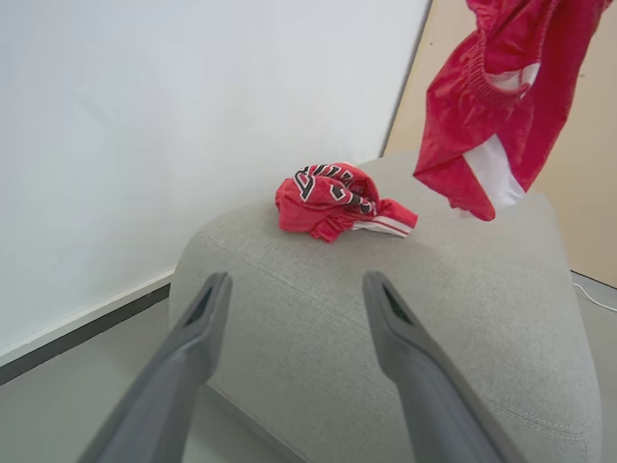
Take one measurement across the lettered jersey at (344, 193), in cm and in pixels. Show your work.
True size ≈ 9.2 cm
Edges: (342, 162), (347, 230)
Size in the image = √((347 - 342)² + (230 - 162)²) = 68 px
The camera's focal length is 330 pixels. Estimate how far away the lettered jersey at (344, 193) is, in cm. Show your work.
Distance = focal length · true size / size in the image = 330 · 9.2 / 68 = 44.6 cm
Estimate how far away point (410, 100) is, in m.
1.361
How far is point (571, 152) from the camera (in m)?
1.189
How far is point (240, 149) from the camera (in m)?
0.800
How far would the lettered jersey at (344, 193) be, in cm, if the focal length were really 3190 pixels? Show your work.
Distance = focal length · true size / size in the image = 3190 · 9.2 / 68 = 431.6 cm
